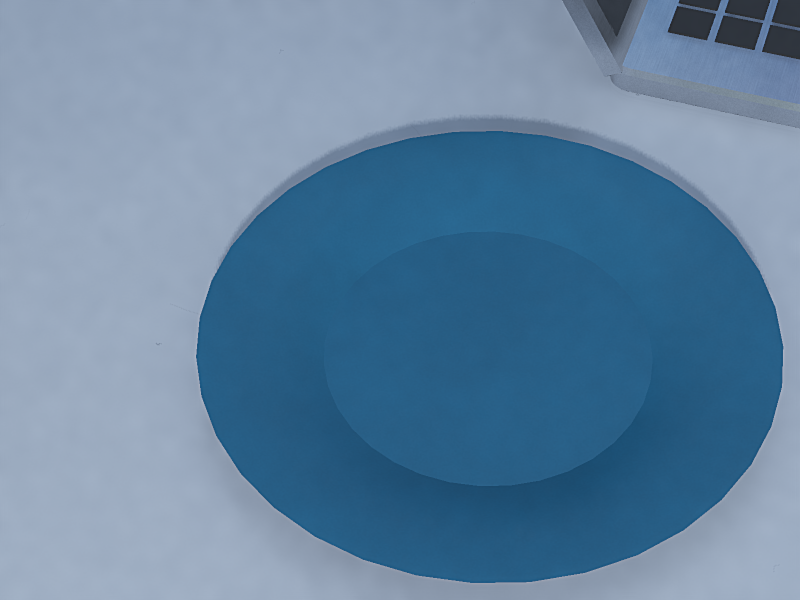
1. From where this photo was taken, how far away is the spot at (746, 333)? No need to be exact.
580 millimetres
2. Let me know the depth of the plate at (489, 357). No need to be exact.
587 millimetres
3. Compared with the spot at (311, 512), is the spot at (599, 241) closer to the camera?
Nope
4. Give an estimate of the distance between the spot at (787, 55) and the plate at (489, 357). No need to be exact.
189 millimetres
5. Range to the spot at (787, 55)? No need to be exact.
673 millimetres
